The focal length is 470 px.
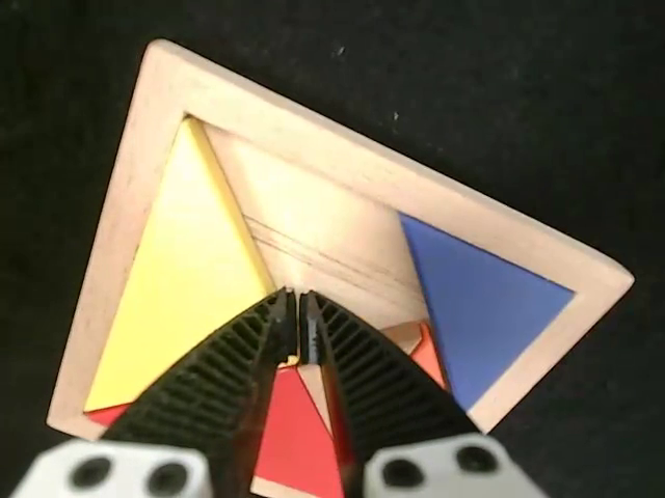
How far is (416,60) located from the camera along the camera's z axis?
0.329 feet

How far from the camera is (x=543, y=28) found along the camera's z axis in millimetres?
97

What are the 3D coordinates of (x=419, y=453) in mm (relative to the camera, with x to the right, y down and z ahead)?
(15, 34, 77)

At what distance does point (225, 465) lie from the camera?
79mm

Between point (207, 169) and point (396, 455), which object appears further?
point (207, 169)

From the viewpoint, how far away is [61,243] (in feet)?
0.404

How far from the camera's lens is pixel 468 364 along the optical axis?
0.433 feet

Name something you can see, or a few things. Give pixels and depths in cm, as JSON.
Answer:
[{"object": "square wooden tray", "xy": [343, 155], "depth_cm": 10.4}]

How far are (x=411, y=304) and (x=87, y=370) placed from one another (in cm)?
9.4

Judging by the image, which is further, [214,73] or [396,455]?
[214,73]

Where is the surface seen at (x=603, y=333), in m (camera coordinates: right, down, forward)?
(0.077, 0.026, 0.132)

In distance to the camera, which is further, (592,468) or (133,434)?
(592,468)

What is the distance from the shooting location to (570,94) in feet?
0.336

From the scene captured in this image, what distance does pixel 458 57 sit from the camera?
10.0 centimetres

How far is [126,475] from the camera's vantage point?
7.2cm

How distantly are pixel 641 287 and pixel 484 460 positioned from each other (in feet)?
0.255

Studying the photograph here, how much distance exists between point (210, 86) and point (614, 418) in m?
0.152

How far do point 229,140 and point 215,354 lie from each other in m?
0.047
